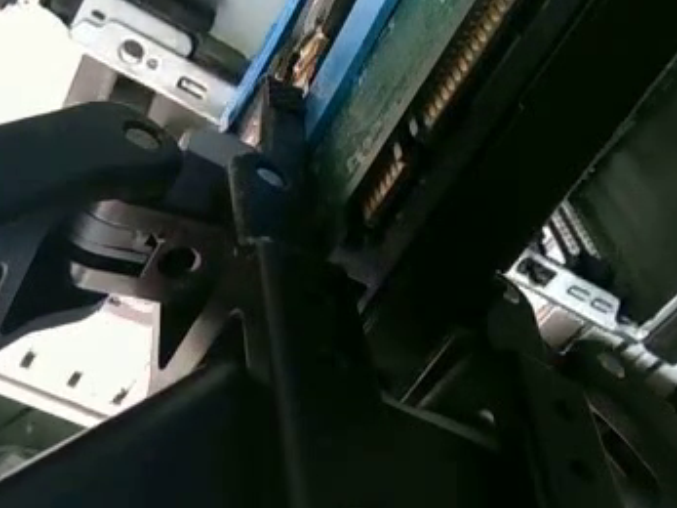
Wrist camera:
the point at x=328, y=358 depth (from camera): 84 millimeters
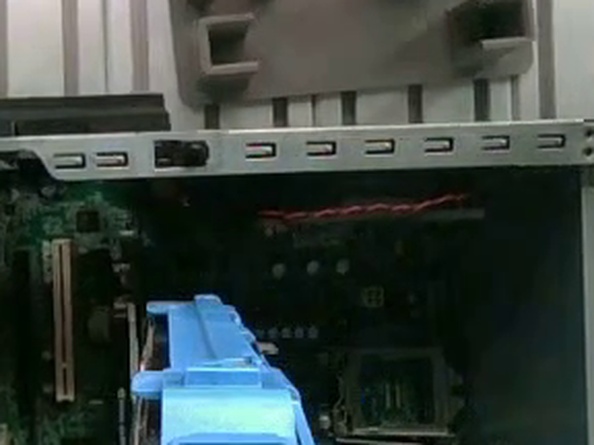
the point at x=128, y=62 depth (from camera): 460 millimeters
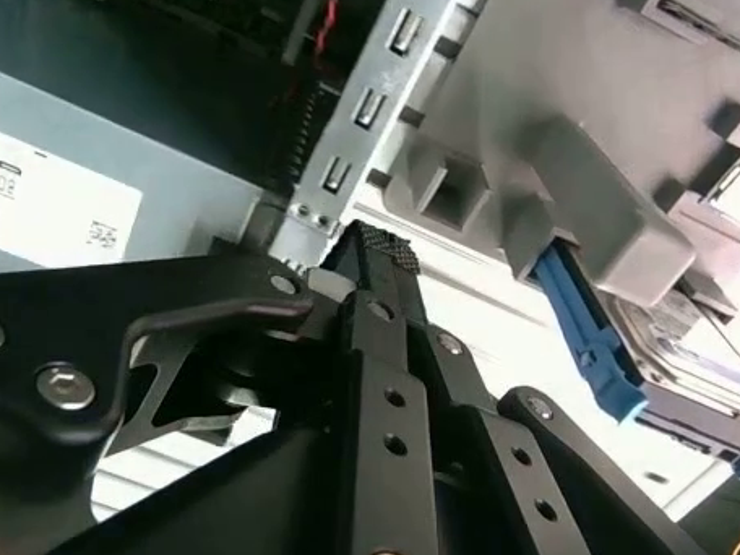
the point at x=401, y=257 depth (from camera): 158 millimeters
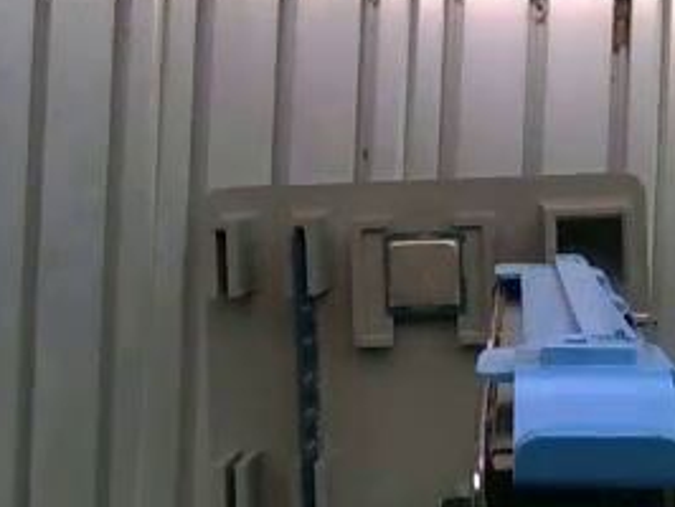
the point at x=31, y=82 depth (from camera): 515 millimeters
